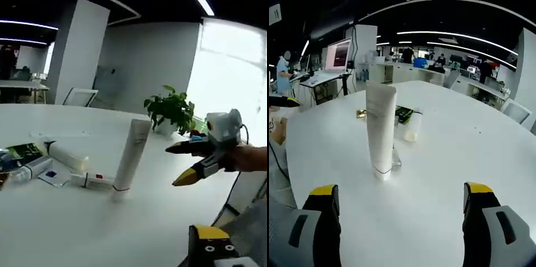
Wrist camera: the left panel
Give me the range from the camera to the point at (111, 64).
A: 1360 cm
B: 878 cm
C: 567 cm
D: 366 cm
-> D
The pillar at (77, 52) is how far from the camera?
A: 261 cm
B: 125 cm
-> A
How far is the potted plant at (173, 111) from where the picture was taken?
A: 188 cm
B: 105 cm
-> B
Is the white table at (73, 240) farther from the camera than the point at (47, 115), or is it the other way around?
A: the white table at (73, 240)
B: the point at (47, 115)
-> B
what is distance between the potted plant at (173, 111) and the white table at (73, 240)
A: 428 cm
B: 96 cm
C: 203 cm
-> B
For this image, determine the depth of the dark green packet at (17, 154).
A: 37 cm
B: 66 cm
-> A
